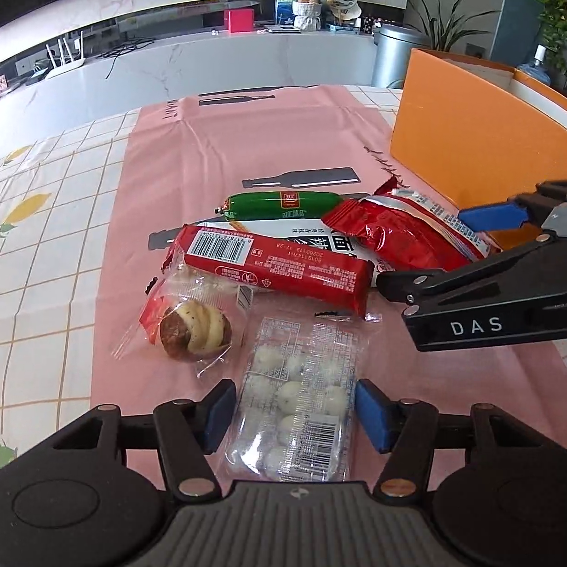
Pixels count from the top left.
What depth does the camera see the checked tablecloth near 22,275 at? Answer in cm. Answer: Somewhere near 20.1 cm.
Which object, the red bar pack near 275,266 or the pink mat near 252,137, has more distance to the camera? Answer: The pink mat is more distant.
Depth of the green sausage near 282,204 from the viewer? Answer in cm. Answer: 22.2 cm or so.
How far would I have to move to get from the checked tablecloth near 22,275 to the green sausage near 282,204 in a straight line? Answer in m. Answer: I'd say 0.208 m.
